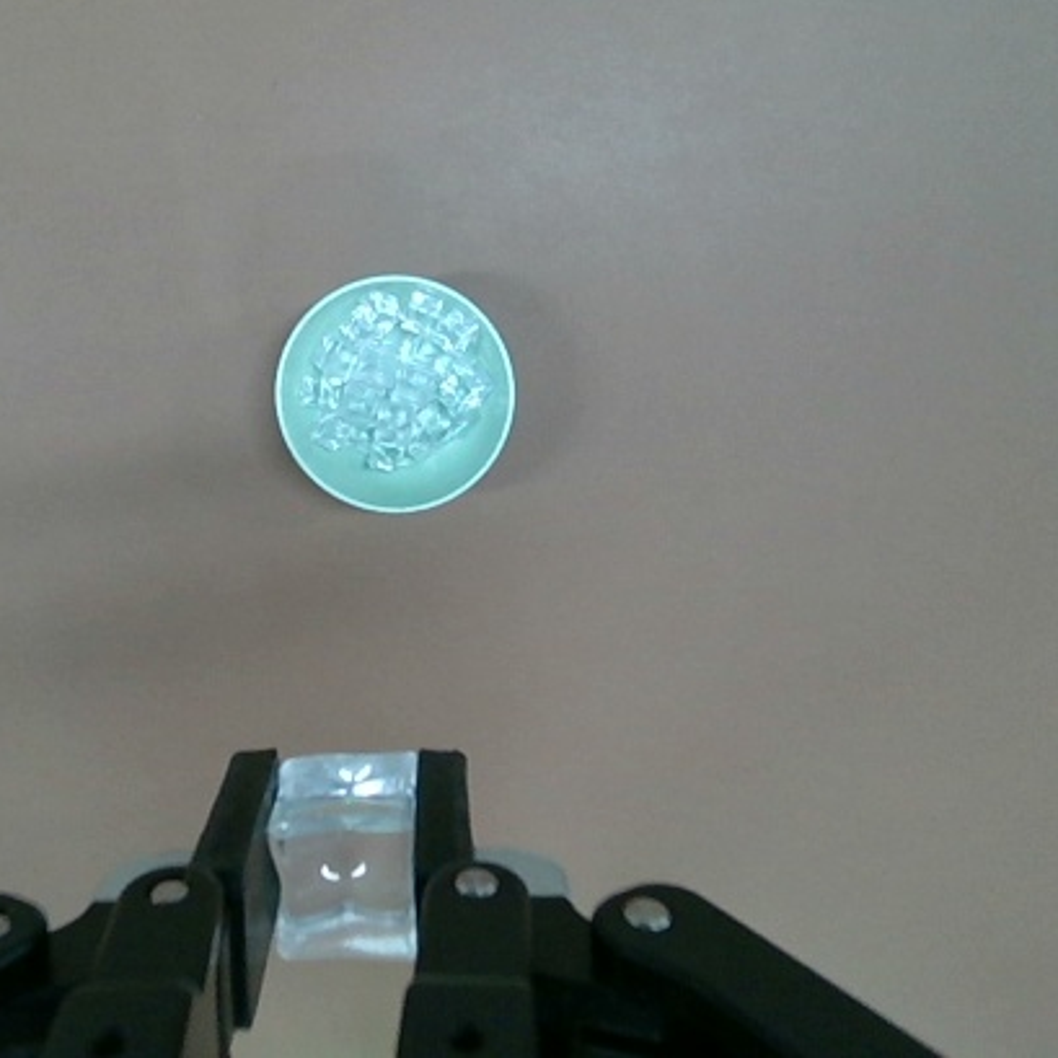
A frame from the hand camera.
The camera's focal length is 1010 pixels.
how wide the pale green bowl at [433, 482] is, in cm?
The pale green bowl at [433, 482]: about 13.7 centimetres.

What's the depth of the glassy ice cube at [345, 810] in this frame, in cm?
Looks like 14.1 centimetres.

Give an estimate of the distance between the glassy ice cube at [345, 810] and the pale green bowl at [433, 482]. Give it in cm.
About 45.3 centimetres.

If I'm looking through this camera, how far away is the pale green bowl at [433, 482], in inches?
About 23.3 inches.

